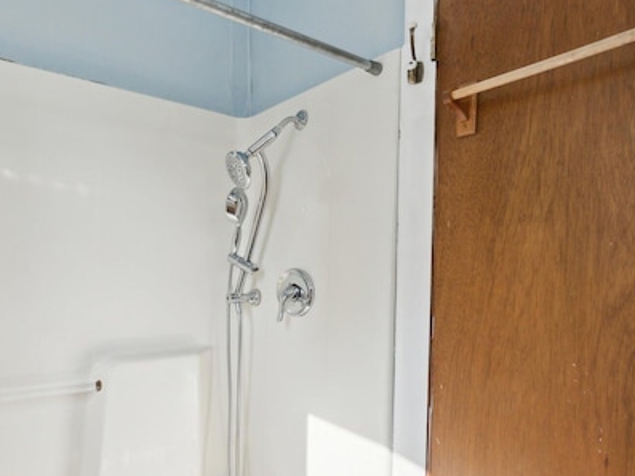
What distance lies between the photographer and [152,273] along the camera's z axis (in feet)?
5.02

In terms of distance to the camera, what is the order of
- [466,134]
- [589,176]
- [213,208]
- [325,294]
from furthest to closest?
[213,208], [325,294], [466,134], [589,176]

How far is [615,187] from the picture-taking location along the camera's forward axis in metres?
0.90

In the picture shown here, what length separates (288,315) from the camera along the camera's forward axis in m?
1.47

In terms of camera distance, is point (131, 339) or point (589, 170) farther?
point (131, 339)

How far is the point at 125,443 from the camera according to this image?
1358 mm

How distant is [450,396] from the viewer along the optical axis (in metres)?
1.10

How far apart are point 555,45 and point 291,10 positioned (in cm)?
92

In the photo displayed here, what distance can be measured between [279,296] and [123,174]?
63 centimetres

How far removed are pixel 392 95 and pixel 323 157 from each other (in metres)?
0.26

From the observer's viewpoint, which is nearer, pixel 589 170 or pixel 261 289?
pixel 589 170

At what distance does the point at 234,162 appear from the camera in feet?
4.97

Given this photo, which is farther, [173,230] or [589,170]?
[173,230]

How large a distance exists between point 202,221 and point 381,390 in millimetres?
858

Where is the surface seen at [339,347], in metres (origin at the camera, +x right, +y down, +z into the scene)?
(0.06, 0.30, 1.31)

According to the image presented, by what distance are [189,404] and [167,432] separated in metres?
0.11

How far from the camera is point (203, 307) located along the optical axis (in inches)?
64.8

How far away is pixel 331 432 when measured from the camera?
1.30m

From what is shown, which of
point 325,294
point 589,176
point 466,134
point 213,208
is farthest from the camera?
point 213,208

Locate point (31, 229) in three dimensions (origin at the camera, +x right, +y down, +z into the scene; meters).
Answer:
(-0.83, -0.03, 1.30)

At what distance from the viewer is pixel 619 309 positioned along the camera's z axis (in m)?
0.88

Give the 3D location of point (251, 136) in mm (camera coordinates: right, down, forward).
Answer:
(-239, -354, 1709)

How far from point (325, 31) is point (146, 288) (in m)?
0.98
